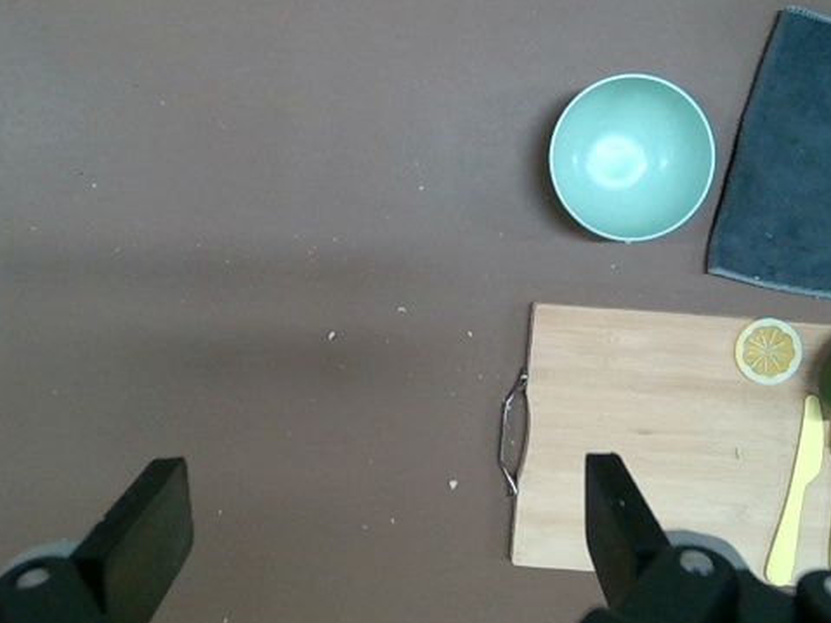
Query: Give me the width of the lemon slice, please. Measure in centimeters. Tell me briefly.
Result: 5.9 cm, roughly.
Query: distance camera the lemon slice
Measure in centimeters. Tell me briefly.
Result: I'd estimate 57.6 cm.
